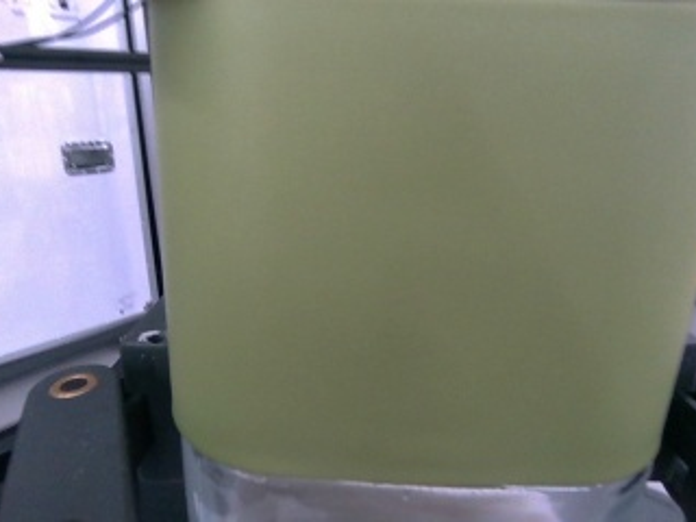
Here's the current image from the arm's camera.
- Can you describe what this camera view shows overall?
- A large, smooth olive-green object with rounded lower corners fills most of the view, with a clear or shiny strip beneath it. Dark mechanical-looking parts sit at the lower edges. On the left there is a bright white panel with a small metallic fitting and some cables above it.
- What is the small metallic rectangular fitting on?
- The white panel
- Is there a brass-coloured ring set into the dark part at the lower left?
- Yes, a brass-coloured ring is set into that dark part.
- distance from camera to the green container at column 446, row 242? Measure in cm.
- 5.6 centimeters.
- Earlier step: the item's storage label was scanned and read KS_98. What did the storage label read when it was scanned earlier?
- The storage label read KS_98.
